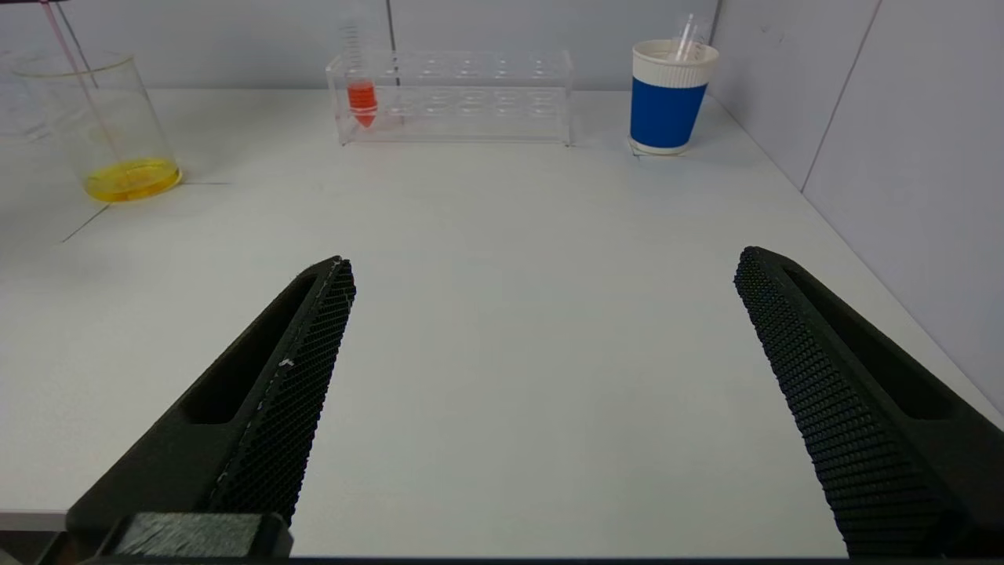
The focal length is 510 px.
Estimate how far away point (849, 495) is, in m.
0.083
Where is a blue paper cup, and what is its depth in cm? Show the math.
Pixel: (671, 81)
Edge pixels: (671, 154), (676, 40)
Apparent size = sqrt((676 - 671)**2 + (154 - 40)**2) = 114 px
Real size ~ 11.0 cm
Depth = focal length * real size / apparent size = 510 * 11.0 / 114 = 49.2 cm
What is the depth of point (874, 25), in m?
0.359
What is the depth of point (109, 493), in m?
0.067
